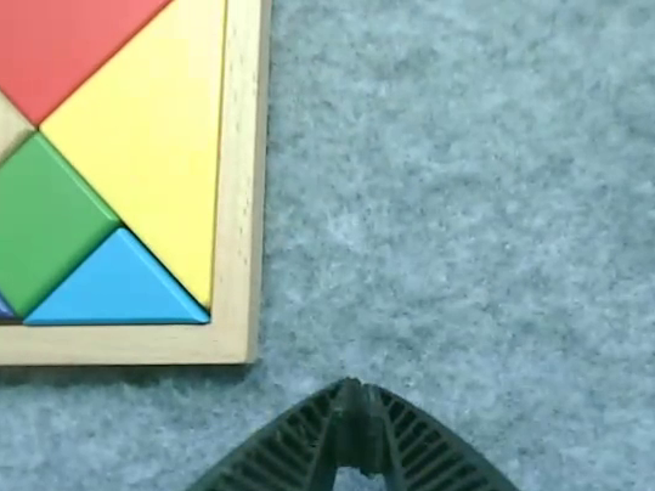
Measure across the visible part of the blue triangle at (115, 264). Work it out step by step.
Real size ≈ 2.3 cm
Opposite edges: (115, 231), (116, 323)
Size in pixels = sqrt((116 - 115)^2 + (323 - 231)^2) = 92 px
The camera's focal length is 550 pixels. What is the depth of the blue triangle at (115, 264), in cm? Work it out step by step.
Depth = focal length * real size / size in pixels = 550 * 2.3 / 92 = 13.8 cm
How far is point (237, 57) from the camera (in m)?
0.142
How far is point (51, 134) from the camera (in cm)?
14.3
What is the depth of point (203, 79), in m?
0.142
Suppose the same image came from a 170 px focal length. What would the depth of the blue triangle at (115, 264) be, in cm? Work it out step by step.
Depth = focal length * real size / size in pixels = 170 * 2.3 / 92 = 4.2 cm
